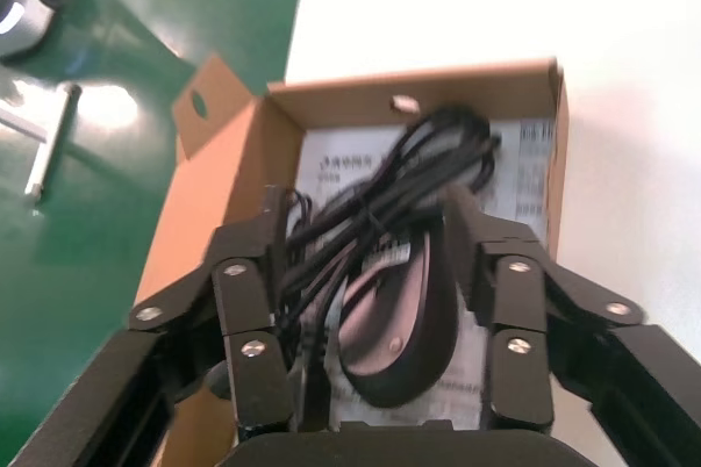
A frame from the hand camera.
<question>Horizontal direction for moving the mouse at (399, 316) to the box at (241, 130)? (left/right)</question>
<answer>Left.</answer>
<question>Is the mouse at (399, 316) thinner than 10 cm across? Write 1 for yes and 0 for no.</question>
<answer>1</answer>
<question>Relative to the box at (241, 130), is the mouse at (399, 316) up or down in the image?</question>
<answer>Down.</answer>
